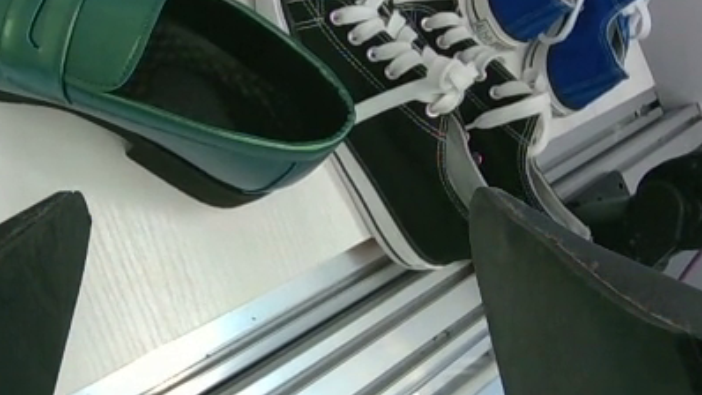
- Turn the image upside down: which of the glossy dark green loafer or the black sneaker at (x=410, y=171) would now appear higher?
A) the glossy dark green loafer
B) the black sneaker
- B)
- Scanning the photo bottom row first and moving up, which gets encountered later, the black sneaker or the glossy dark green loafer?
A) the black sneaker
B) the glossy dark green loafer
- B)
- If I exchange the positions of the black sneaker and the glossy dark green loafer, which way does the black sneaker travel in this photo, left or right?
A) left
B) right
- A)
- In a horizontally flipped print of this photo, which half, left or right, should you tell a friend to check for the glossy dark green loafer?
A) left
B) right
- B)
- Measuring the gap starting at the black sneaker and ending at the gripper, which direction would the ruler point, from the camera's view, right or left?
A) right
B) left
- B)
